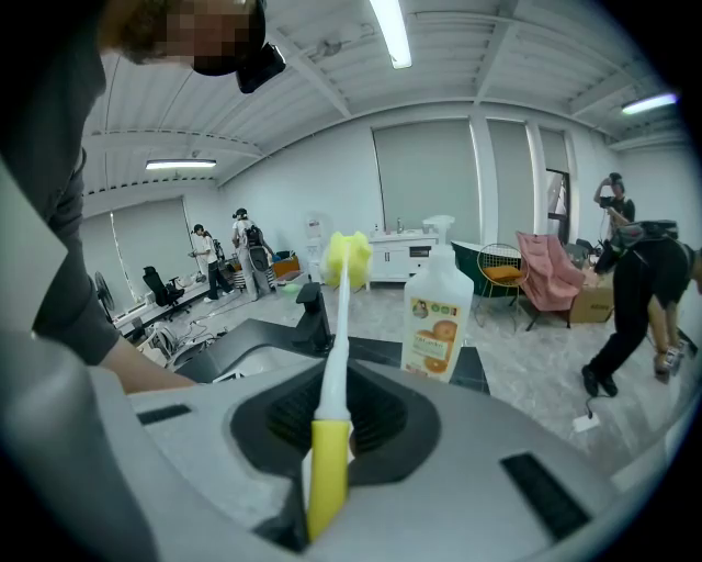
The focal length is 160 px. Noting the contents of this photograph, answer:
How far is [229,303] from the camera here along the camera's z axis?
2.781 metres

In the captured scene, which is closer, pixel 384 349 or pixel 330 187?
pixel 384 349

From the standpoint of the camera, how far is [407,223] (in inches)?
98.60

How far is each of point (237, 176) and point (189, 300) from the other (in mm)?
3194

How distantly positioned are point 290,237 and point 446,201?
2.966 metres

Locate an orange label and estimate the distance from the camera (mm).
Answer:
(437, 319), 206 mm

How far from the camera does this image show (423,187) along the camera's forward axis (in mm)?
2203

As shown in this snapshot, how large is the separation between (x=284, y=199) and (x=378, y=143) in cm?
203.0

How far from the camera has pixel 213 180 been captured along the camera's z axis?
129.91 inches

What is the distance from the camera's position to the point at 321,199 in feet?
9.126

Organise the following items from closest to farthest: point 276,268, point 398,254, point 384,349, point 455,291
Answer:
1. point 455,291
2. point 384,349
3. point 398,254
4. point 276,268

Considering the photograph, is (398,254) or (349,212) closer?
(398,254)

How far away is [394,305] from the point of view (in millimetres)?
2034

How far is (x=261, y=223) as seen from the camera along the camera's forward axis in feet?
11.387

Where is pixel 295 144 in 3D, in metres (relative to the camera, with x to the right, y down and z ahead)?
(-0.876, -2.550, 2.529)

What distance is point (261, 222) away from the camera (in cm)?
346.3

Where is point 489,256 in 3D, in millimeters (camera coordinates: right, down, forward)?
(1624, -262, 1456)

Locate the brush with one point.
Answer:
(332, 363)

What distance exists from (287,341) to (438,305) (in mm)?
466
